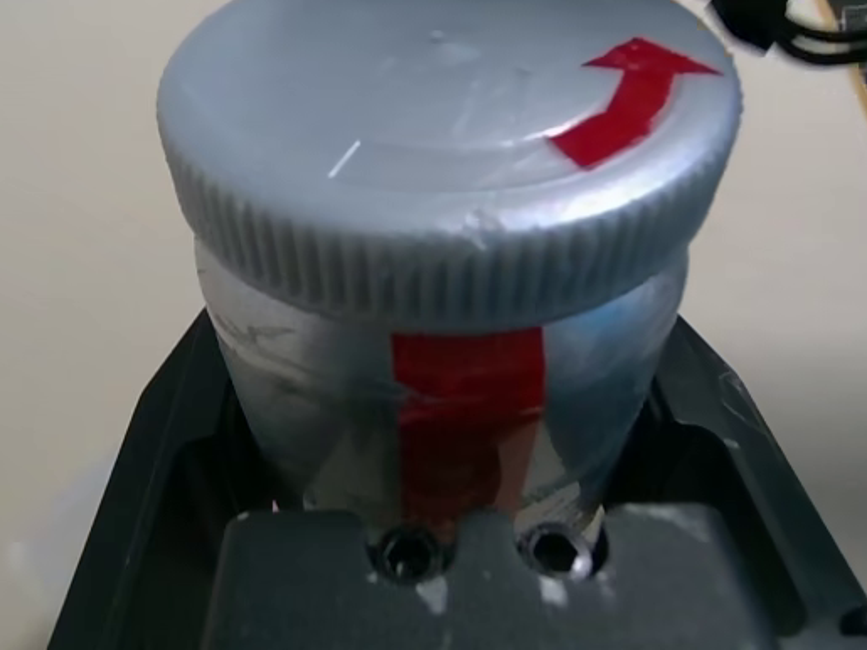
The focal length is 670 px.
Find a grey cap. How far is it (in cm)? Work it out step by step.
Position in the image: (435, 137)
Endpoints: (164, 140), (733, 140)
Apparent size = 733 - 164 = 569 px
True size ≈ 5.4 cm
Distance from the camera = focal length * true size / apparent size = 670 * 5.4 / 569 = 6.4 cm
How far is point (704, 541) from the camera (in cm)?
6.0
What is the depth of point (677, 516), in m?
0.063
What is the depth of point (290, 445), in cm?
8.1
